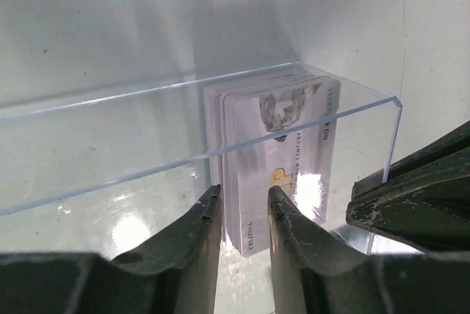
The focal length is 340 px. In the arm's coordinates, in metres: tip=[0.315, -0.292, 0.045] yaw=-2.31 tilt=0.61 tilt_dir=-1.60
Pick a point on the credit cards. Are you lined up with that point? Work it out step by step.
Credit cards: pixel (281, 141)
Where the gripper would land if lowered straight down: (241, 190)
Error right in the picture ≈ 0.020 m
Error up in the picture ≈ 0.020 m
Picture right, in the arm's axes = (cos(yaw), sin(yaw)) = (cos(-2.31), sin(-2.31)) = (-0.674, -0.739)
Picture up, in the arm's axes = (-sin(yaw), cos(yaw)) = (0.739, -0.674)
Move = error right × picture right + error up × picture up = 0.020 × (-0.674, -0.739) + 0.020 × (0.739, -0.674) = (0.001, -0.028) m
New position = tip + move = (0.315, -0.292) + (0.001, -0.028) = (0.316, -0.320) m
Distance to move = √(0.001² + (-0.028)²) = 0.028 m
Lined up (within 0.02 m)? 0.028 ≥ 0.02, so no
